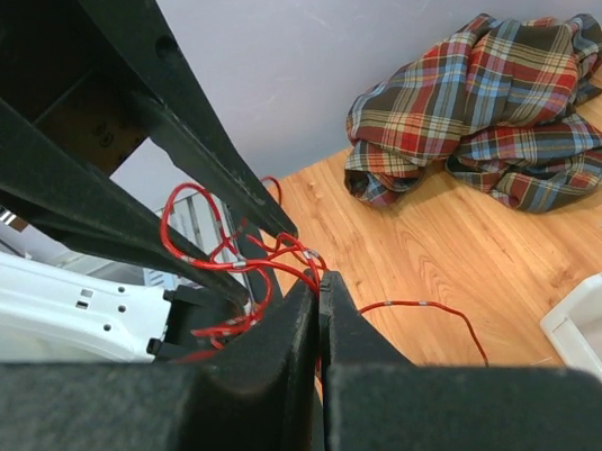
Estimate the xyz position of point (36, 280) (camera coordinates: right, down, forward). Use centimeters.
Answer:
(-20.5, 4.3, 39.5)

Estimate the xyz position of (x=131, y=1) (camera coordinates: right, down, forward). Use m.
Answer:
(-0.047, -0.063, 0.139)

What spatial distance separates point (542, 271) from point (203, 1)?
1.581 feet

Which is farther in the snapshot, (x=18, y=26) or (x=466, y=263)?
(x=466, y=263)

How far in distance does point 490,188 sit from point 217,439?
0.583 meters

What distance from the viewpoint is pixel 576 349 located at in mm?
404

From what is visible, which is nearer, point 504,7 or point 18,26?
point 18,26

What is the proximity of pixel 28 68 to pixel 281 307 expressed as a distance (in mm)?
103

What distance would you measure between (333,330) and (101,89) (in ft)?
0.404

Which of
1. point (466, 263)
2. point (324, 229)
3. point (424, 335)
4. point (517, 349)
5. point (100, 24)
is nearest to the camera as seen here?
point (100, 24)

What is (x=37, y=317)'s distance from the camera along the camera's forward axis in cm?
38.4

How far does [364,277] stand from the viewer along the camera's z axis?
56.6cm

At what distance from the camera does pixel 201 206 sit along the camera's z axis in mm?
725

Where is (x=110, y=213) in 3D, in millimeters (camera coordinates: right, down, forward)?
(-56, -4, 150)

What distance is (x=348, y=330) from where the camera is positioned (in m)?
0.094

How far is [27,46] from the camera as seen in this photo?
0.459ft

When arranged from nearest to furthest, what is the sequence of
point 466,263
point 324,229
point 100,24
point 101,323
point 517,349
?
1. point 100,24
2. point 101,323
3. point 517,349
4. point 466,263
5. point 324,229

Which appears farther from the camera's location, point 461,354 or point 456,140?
point 456,140

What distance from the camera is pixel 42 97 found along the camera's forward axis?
0.152 metres

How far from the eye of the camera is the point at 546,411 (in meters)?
0.030

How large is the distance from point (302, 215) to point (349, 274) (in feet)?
0.396

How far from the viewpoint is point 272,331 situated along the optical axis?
9.5 centimetres

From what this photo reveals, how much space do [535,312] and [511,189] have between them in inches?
5.77
